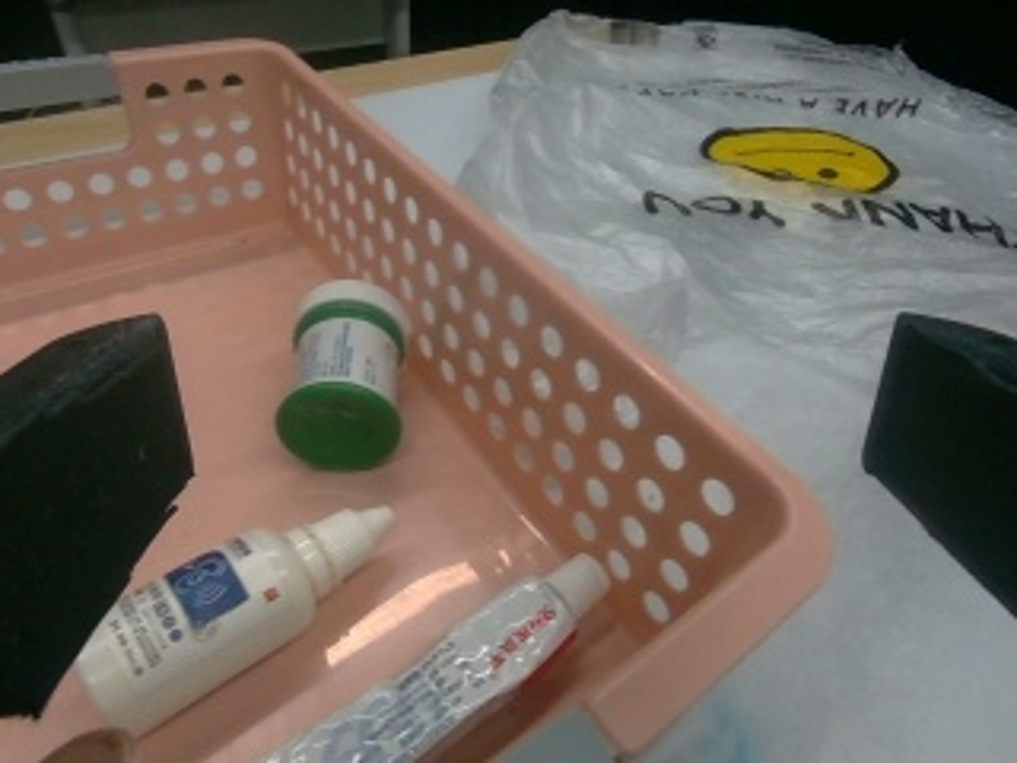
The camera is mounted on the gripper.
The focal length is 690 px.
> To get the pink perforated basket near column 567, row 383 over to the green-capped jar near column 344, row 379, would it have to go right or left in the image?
Left.
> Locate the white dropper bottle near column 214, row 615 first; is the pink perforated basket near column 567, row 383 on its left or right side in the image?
Right.
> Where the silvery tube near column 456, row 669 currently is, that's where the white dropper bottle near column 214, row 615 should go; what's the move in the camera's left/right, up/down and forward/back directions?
5.7 cm right, 1.6 cm down, 0.8 cm forward.
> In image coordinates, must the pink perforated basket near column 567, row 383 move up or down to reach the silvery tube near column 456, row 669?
Down.
